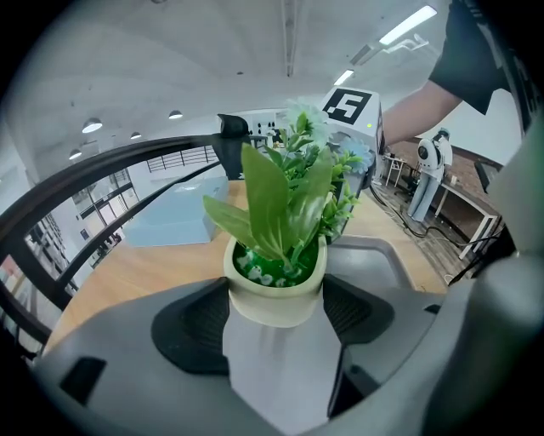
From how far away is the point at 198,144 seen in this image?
2.285 ft

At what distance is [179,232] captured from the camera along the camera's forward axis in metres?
0.237

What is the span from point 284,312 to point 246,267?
0.043 m

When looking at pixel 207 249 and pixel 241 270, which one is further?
pixel 207 249

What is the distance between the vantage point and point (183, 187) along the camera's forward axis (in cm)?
40.2

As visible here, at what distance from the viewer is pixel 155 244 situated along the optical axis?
9.40 inches

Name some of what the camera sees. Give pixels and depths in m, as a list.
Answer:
- cream pot [276,293]: 0.071 m

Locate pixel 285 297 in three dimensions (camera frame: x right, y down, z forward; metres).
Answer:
(0.007, 0.051, 0.071)

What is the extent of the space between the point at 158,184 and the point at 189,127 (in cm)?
356.0

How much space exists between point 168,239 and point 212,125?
21.063 feet

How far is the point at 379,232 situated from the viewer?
10.16 inches

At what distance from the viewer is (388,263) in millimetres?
171

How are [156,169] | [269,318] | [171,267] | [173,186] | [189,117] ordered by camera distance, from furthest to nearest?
[156,169]
[189,117]
[173,186]
[171,267]
[269,318]

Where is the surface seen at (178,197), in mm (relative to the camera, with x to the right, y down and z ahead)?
(-285, -51, 334)

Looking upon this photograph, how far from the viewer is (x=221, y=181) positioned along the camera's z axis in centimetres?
42.2

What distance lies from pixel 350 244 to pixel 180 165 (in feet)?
24.314

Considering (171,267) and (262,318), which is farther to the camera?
(171,267)

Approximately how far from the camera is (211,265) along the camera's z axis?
0.203m
